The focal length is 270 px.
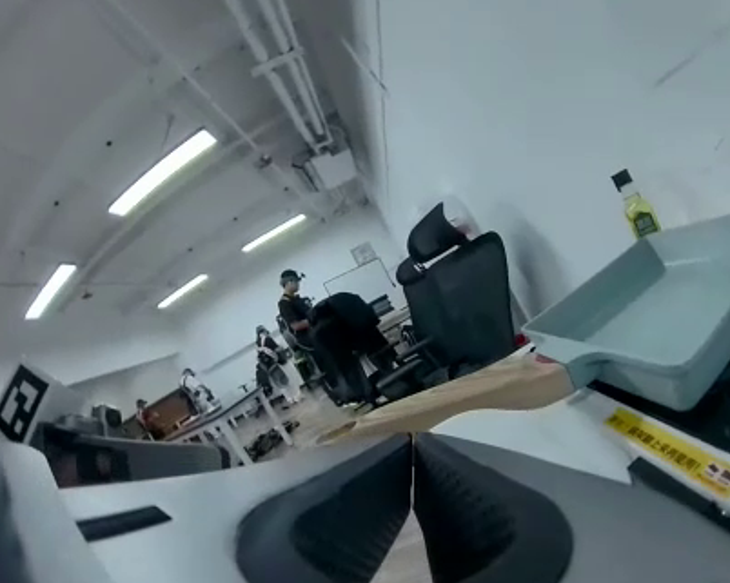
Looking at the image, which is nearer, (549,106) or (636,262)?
(636,262)

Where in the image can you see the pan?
(683, 315)

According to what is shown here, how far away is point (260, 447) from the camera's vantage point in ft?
10.202

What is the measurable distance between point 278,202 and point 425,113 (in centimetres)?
429.1

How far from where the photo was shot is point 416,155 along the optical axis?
175.4cm

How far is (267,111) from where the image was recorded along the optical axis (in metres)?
3.051

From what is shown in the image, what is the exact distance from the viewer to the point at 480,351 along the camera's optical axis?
1.060 m

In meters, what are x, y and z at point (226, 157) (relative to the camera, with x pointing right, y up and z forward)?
(-1.926, 1.805, 3.419)

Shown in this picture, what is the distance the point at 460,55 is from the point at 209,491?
113.4 cm

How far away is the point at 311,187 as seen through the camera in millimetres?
4645

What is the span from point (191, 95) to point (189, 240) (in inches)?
109.40

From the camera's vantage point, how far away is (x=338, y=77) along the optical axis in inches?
98.55

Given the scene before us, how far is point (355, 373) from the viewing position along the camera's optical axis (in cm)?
212.7

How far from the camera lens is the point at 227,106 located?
8.865 feet

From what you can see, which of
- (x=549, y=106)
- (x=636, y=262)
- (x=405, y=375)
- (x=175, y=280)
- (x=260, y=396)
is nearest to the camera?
(x=636, y=262)

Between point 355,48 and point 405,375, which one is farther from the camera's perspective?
point 355,48

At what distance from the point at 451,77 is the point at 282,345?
509.5cm

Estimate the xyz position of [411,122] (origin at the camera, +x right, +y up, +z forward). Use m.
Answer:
(0.256, 1.049, 1.523)
